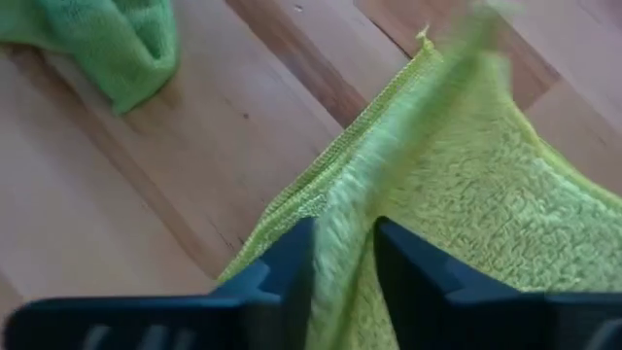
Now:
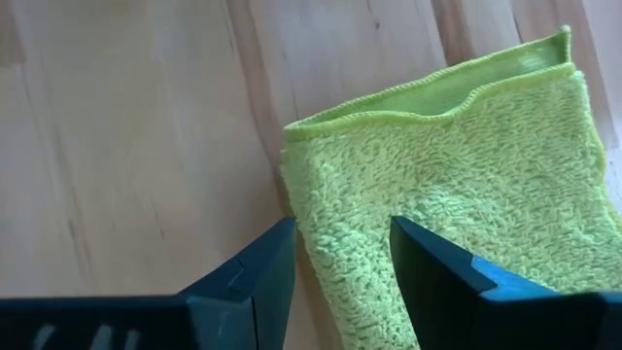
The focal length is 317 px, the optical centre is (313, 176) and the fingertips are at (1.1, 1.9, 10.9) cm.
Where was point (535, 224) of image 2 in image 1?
[491, 232]
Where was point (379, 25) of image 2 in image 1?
[248, 116]
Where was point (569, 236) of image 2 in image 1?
[531, 227]
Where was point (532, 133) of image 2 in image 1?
[450, 149]
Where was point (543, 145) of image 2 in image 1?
[464, 151]
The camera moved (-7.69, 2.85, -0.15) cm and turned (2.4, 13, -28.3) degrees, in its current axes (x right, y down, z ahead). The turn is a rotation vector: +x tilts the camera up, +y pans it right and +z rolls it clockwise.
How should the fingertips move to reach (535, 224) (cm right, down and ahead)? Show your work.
Match in image 1: (491, 232)
Lens distortion: small
Without the rotation = (491, 232) rotated by (-2.4, -13, 28.3) degrees = (364, 296)
Disparity in x = 364 - 535 = -171 px
Pixels from centre = 364 - 313 = 51 px
Depth = (focal length × move right - pixels from centre × move ahead) / disparity = (317 × (-7.69) - 51 × (-0.15)) / (-171) = (-2437.73 - (-7.65)) / (-171) = -2430.08 / (-171) = 14.2 cm
Right of the camera ≈ 10.1 cm
Down from the camera ≈ 2.2 cm
From the fingertips = (right, down, depth) - fingertips = (10.1, 2.2, 14.2) - (1.1, 1.9, 10.9) = (9.0, 0.3, 3.3) cm
Between the fingers? no
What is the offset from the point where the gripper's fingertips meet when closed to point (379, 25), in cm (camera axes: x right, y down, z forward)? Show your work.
Match in image 1: (248, 116)
Lens distortion: small
Without the rotation = (248, 116) rotated by (-2.4, -13, 28.3) degrees = (208, 83)
Disparity in x = 208 - 379 = -171 px
Pixels from centre = 208 - 313 = -105 px
Depth = (focal length × move right - pixels from centre × move ahead) / disparity = (317 × (-7.69) - (-105) × (-0.15)) / (-171) = (-2437.73 - 15.75) / (-171) = -2453.48 / (-171) = 14.3 cm
Right of the camera = (x - centre x) × depth / focal length = (379 - 313) × 14.3 / 317 = 3.0 cm
Down from the camera = (y - centre y) × depth / focal length = (25 - 176) × 14.3 / 317 = -6.8 cm
From the fingertips = (right, down, depth) - fingertips = (3.0, -6.8, 14.3) - (1.1, 1.9, 10.9) = (1.9, -8.7, 3.4) cm
Between the fingers? no
